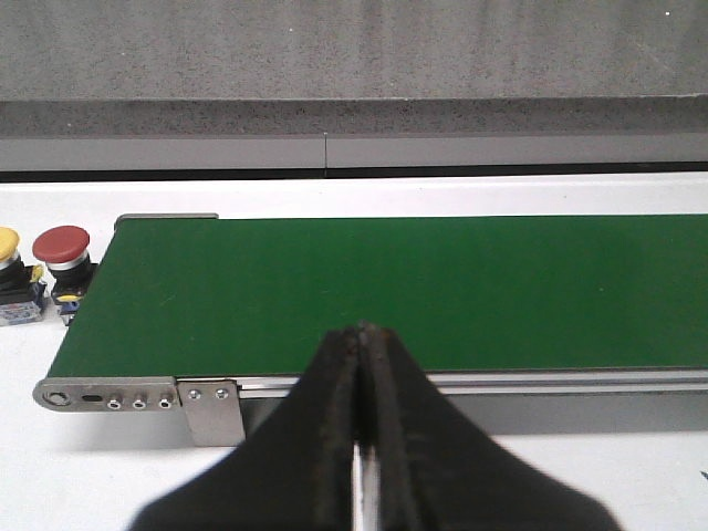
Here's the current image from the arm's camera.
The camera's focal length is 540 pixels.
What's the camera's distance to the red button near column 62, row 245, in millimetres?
Seen from the camera, the red button near column 62, row 245 lies at a depth of 396 millimetres.
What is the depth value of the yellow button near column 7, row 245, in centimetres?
The camera is separated from the yellow button near column 7, row 245 by 39.7 centimetres.
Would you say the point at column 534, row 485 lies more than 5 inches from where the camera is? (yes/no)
no
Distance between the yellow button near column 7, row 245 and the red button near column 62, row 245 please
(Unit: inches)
Measured in 3D, the distance from the yellow button near column 7, row 245 to the red button near column 62, row 245 is 1.6 inches.
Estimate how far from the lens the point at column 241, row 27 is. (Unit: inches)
The point at column 241, row 27 has a depth from the camera of 26.6 inches.
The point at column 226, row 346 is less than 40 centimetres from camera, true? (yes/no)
yes
